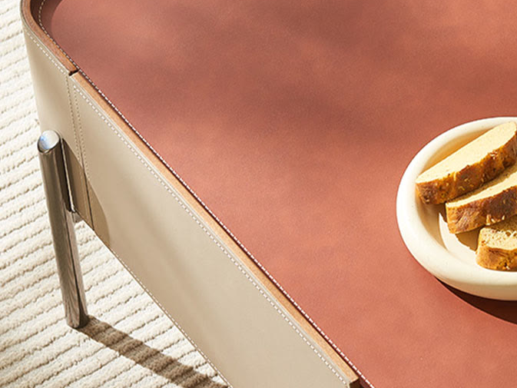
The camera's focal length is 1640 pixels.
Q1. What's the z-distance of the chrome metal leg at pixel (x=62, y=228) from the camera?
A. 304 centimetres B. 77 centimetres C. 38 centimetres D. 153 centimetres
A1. D

